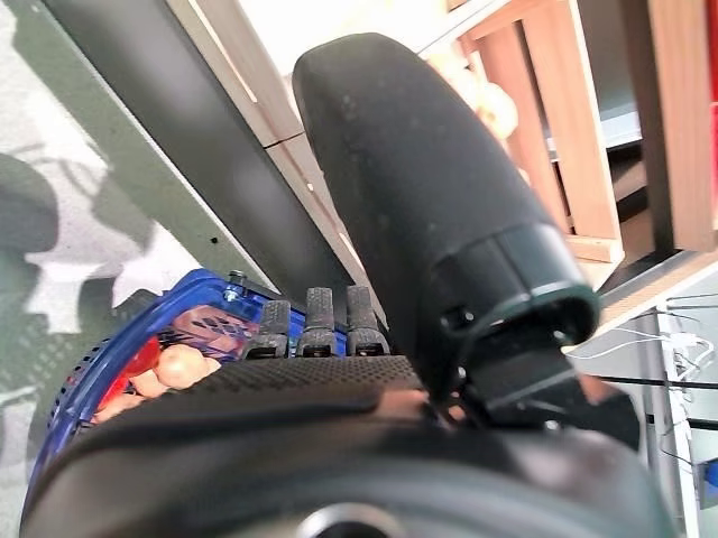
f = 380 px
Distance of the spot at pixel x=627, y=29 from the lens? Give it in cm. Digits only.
39.8
